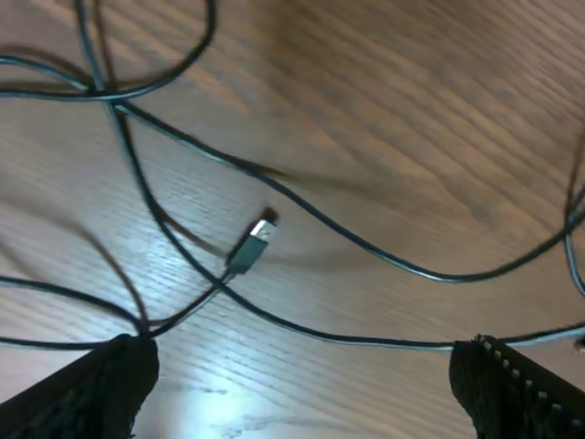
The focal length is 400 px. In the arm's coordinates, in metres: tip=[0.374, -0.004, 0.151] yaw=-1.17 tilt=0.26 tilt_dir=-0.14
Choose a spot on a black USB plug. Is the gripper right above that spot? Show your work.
Black USB plug: at (248, 250)
Where the gripper would land: (270, 215)
Offset right in the image ~ -0.014 m
Offset up in the image ~ -0.020 m
Image right, in the arm's axes = (cos(yaw), sin(yaw)) = (cos(-1.17), sin(-1.17)) = (0.390, -0.921)
Image up, in the arm's axes = (-sin(yaw), cos(yaw)) = (0.921, 0.390)
Move = offset right * image right + offset up * image up = -0.014 * (0.390, -0.921) + (-0.020) * (0.921, 0.390) = (-0.024, 0.005) m
Goal = tip + move = (0.374, -0.004) + (-0.024, 0.005) = (0.350, 0.001) m
Distance to move = sqrt((-0.024)**2 + 0.005**2) = 0.025 m
Lined up (within 0.02 m)? 0.025 >= 0.02, so no
